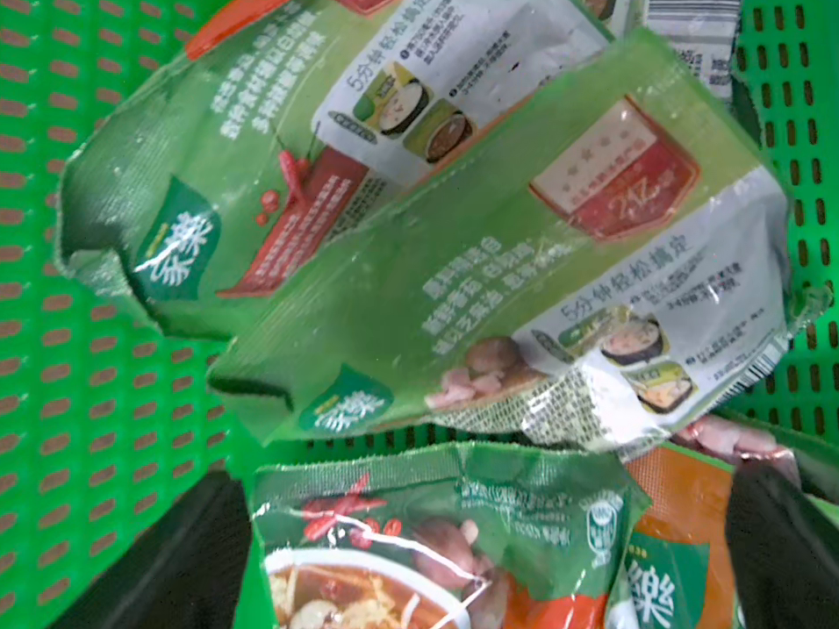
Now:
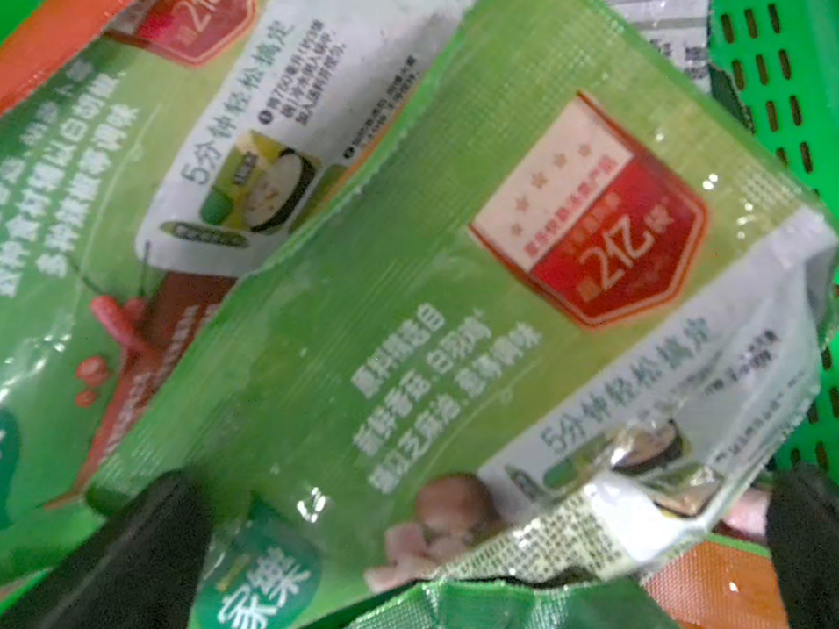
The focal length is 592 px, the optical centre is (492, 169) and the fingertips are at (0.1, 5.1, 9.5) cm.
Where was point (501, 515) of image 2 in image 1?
[526, 362]
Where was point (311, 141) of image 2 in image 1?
[431, 77]
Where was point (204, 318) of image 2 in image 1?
[339, 189]
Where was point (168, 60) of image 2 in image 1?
[347, 9]
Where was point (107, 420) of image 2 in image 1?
[268, 241]
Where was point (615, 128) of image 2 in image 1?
[647, 119]
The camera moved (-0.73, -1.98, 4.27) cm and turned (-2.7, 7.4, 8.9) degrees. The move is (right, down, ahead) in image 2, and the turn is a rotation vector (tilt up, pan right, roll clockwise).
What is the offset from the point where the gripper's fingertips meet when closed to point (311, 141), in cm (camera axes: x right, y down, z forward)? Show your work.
In image 1: (431, 77)
Lens distortion: small, but non-square pixels can throw off triangulation
Depth by eye ≈ 10.0 cm
Right of the camera = (x − centre x) × depth ÷ focal length = (311 − 492) × 10.0 ÷ 592 = -3.1 cm
Down from the camera = (y − centre y) × depth ÷ focal length = (141 − 169) × 10.0 ÷ 592 = -0.5 cm
From the fingertips = (right, down, depth) − fingertips = (-3.1, -0.5, 10.0) − (0.1, 5.1, 9.5) = (-3.2, -5.6, 0.5) cm
Between the fingers? no
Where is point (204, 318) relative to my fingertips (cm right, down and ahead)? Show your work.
In image 1: (339, 189)
Lens distortion: small
Without the rotation = (339, 189) rotated by (2.7, -7.4, -8.9) degrees = (258, 192)
Disparity in y = 192 − 318 = -126 px
Pixels from centre = 192 − 169 = 23 px
Depth = (focal length × move down − pixels from centre × move ahead) ÷ disparity = (592 × (-1.98) − 23 × 4.27) ÷ (-126) = (-1172.16 − 98.21) ÷ (-126) = -1270.37 ÷ (-126) = 10.1 cm
Right of the camera = (x − centre x) × depth ÷ focal length = (204 − 492) × 10.1 ÷ 592 = -4.9 cm
Down from the camera = (y − centre y) × depth ÷ focal length = (318 − 169) × 10.1 ÷ 592 = 2.5 cm
From the fingertips = (right, down, depth) − fingertips = (-4.9, 2.5, 10.1) − (0.1, 5.1, 9.5) = (-5.0, -2.6, 0.6) cm
Between the fingers? no
